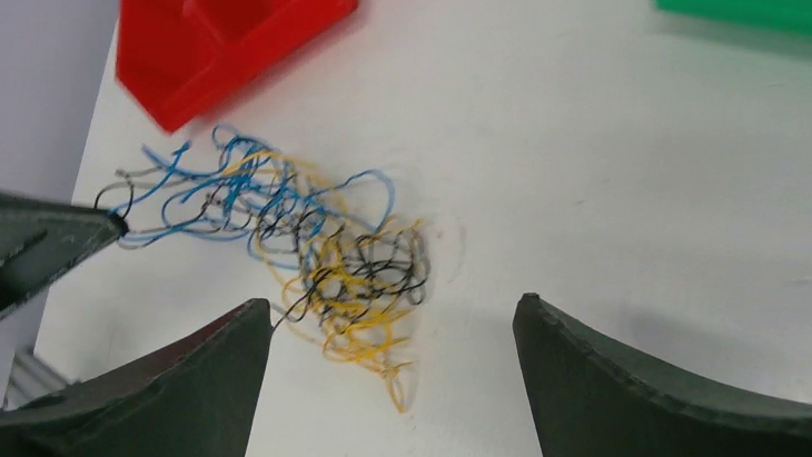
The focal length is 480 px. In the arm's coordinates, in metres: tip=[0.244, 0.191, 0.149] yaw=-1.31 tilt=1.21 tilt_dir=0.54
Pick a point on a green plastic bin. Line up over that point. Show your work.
Green plastic bin: at (810, 5)
Spot straight below the gripper: (541, 328)
Offset right in the picture ≈ 0.125 m
Offset up in the picture ≈ 0.116 m
Picture right, in the arm's axes = (cos(yaw), sin(yaw)) = (cos(-1.31), sin(-1.31)) = (0.258, -0.966)
Picture up, in the arm's axes = (-sin(yaw), cos(yaw)) = (0.966, 0.258)
Move = offset right × picture right + offset up × picture up = 0.125 × (0.258, -0.966) + 0.116 × (0.966, 0.258) = (0.144, -0.091) m
New position = tip + move = (0.244, 0.191) + (0.144, -0.091) = (0.388, 0.100) m
Length of the move = √(0.144² + (-0.091)²) = 0.170 m
Lined up already (within 0.02 m)? 0.170 ≥ 0.02, so no
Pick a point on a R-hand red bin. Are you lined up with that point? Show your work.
R-hand red bin: at (210, 29)
Spot straight below the gripper: (541, 328)
Offset right in the picture ≈ -0.226 m
Offset up in the picture ≈ 0.242 m
Picture right, in the arm's axes = (cos(yaw), sin(yaw)) = (cos(-1.31), sin(-1.31)) = (0.258, -0.966)
Picture up, in the arm's axes = (-sin(yaw), cos(yaw)) = (0.966, 0.258)
Move = offset right × picture right + offset up × picture up = -0.226 × (0.258, -0.966) + 0.242 × (0.966, 0.258) = (0.175, 0.281) m
New position = tip + move = (0.244, 0.191) + (0.175, 0.281) = (0.419, 0.472) m
Length of the move = √(0.175² + 0.281²) = 0.331 m
Lined up (within 0.02 m)? 0.331 ≥ 0.02, so no
